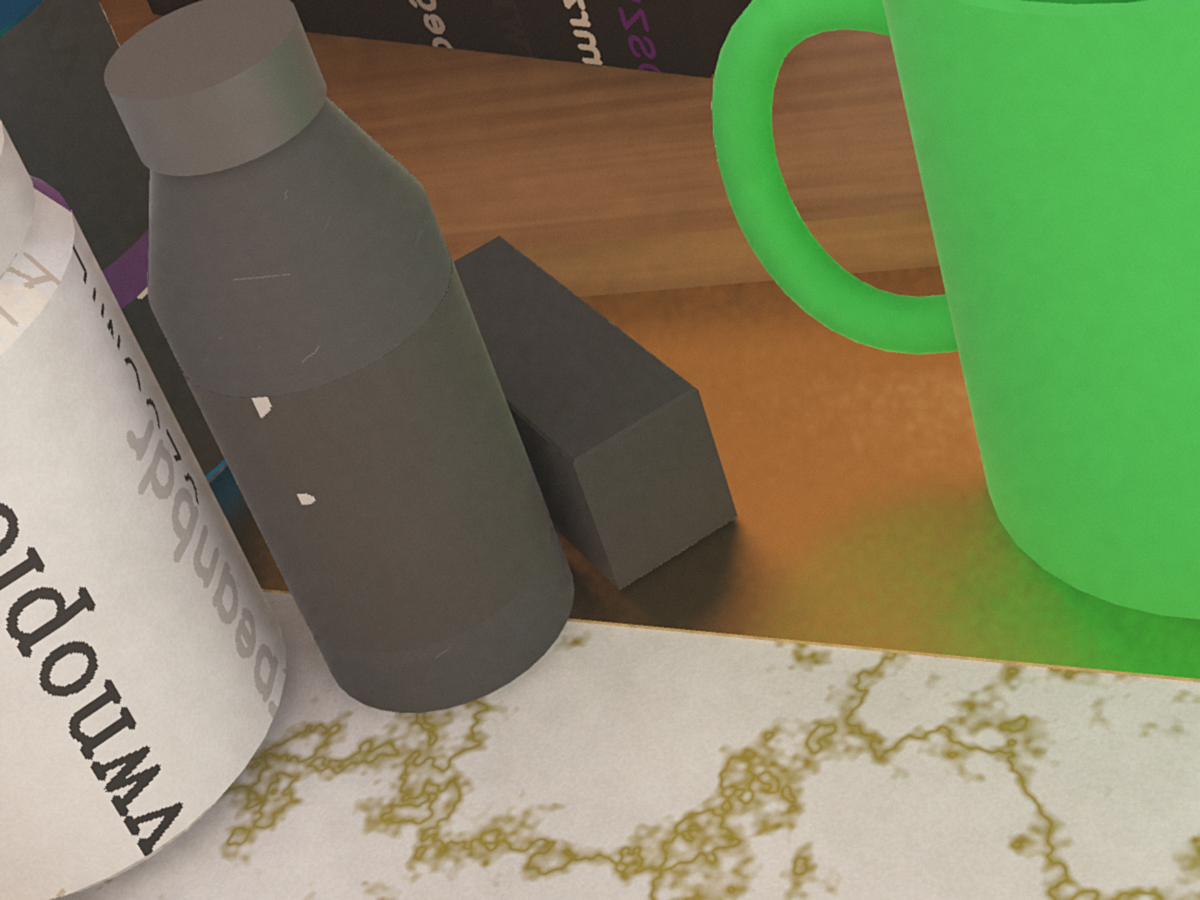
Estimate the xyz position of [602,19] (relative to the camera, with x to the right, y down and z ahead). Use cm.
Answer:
(0.1, -9.7, 49.7)

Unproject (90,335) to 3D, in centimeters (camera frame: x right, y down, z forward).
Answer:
(-7.7, -1.7, 33.3)

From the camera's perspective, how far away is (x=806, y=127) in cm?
46.4

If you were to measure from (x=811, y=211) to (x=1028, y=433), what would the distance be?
0.109 m

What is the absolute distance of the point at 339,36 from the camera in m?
0.558

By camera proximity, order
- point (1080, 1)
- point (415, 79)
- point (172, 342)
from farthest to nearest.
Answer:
point (415, 79) > point (1080, 1) > point (172, 342)

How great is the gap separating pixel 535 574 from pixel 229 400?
6.5 centimetres

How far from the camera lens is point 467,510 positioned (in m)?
0.357

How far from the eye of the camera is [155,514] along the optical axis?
1.138 ft

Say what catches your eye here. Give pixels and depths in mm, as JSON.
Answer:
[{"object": "bottle", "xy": [337, 363], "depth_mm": 332}]

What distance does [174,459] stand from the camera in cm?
35.5

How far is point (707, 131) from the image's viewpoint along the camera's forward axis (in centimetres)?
47.3

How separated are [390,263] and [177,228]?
0.032 m

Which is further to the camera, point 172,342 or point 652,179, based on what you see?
point 652,179

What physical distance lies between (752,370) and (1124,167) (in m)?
0.140

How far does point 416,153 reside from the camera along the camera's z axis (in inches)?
19.72

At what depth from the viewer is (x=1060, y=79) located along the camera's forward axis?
290mm

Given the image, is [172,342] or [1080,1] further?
[1080,1]
